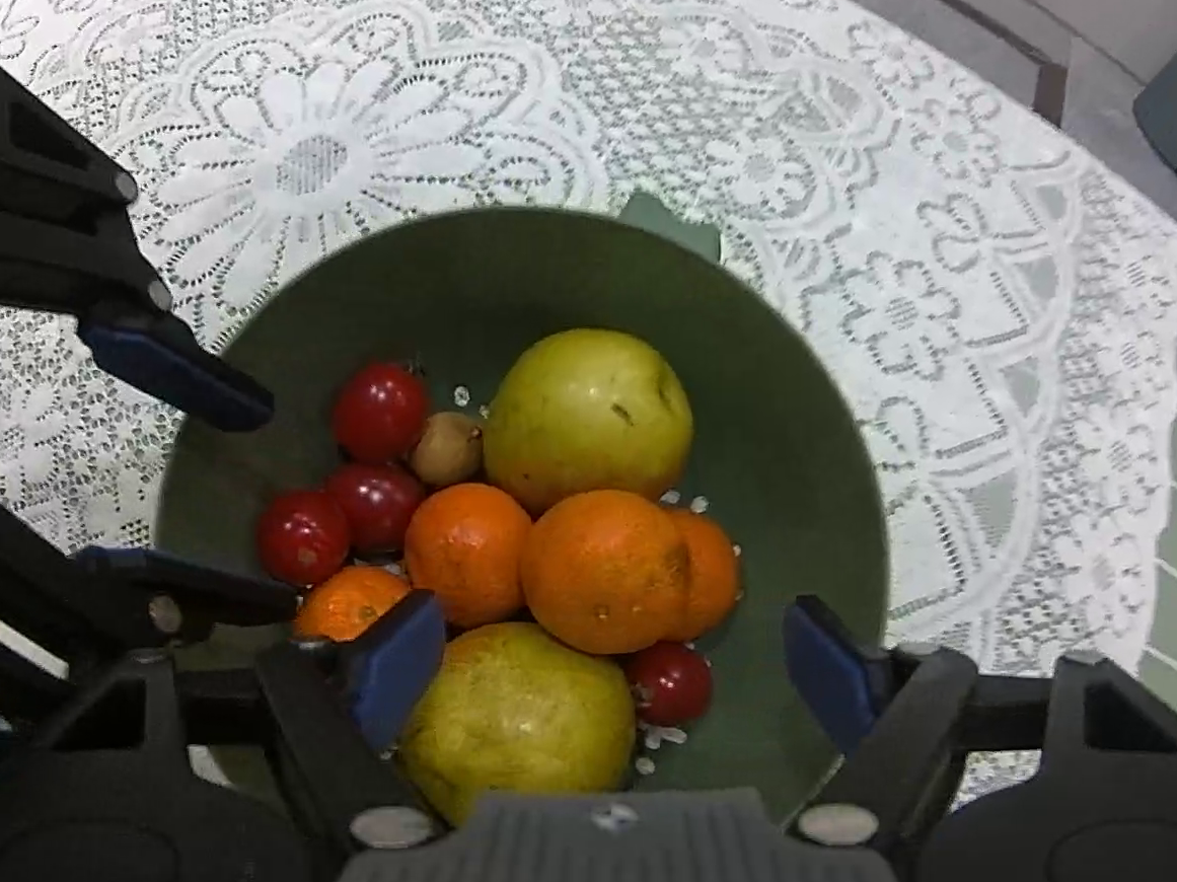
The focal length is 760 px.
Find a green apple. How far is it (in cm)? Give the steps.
Pixel: (588, 409)
Opposite edges: (480, 432), (690, 405)
Apparent span = sqrt((690 - 480)^2 + (432 - 405)^2) = 212 px
True span ≈ 6.7 cm
Distance = focal length * true span / apparent span = 760 * 6.7 / 212 = 24.0 cm
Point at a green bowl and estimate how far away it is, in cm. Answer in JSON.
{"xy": [476, 282], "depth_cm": 23.7}
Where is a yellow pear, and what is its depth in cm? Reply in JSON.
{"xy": [517, 725], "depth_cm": 18.6}
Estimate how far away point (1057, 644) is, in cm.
28.5
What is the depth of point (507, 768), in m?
0.182
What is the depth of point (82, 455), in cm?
25.0
